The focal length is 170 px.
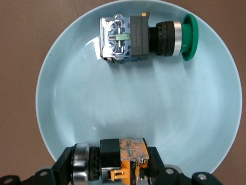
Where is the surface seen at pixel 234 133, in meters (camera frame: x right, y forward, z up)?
(0.101, 0.151, -0.037)

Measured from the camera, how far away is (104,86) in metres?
0.166

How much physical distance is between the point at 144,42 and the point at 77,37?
2.52 inches

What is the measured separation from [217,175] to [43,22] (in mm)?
235

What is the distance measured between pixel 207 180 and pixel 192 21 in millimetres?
112

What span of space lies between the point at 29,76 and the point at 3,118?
52 millimetres

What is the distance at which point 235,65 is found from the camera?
0.472 feet

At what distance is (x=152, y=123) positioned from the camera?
0.553 ft

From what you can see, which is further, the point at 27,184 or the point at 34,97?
the point at 34,97

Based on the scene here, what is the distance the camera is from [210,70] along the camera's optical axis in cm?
15.8

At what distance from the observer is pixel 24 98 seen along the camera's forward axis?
0.172 m

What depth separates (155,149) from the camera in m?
0.146

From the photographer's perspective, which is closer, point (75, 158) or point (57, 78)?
point (75, 158)

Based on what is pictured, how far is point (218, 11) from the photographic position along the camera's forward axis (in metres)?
0.159

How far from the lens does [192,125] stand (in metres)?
0.167

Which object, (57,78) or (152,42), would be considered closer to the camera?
(152,42)

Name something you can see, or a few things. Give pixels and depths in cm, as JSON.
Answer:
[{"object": "orange switch", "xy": [132, 151], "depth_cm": 13.3}, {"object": "light blue plate", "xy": [155, 106], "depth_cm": 16.7}, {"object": "green-capped switch", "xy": [143, 36], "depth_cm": 13.4}]

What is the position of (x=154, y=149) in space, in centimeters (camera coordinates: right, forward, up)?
(2.7, 14.6, -5.0)
